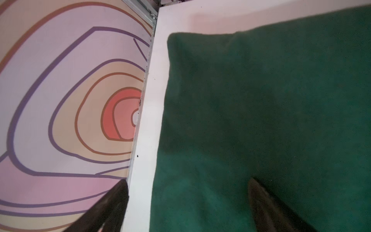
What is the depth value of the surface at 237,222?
3.9 inches.
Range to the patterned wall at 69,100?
6.6 inches.
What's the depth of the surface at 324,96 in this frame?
3.1 inches.
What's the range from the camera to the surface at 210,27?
6.0 inches.
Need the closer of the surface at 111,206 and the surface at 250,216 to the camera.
The surface at 111,206.
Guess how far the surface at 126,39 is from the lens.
8.4 inches.
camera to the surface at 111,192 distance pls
3.1 inches.
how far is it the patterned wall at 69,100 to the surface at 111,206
6.1 inches.
